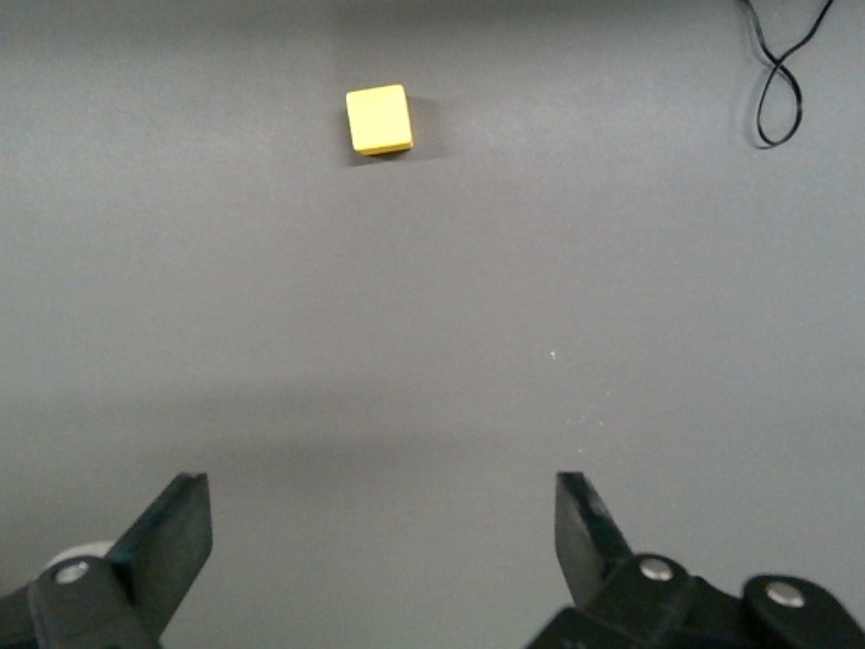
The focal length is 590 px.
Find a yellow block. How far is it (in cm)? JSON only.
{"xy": [377, 110], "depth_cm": 50.1}
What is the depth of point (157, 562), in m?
0.122
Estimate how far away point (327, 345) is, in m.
0.583
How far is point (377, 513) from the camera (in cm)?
60.2
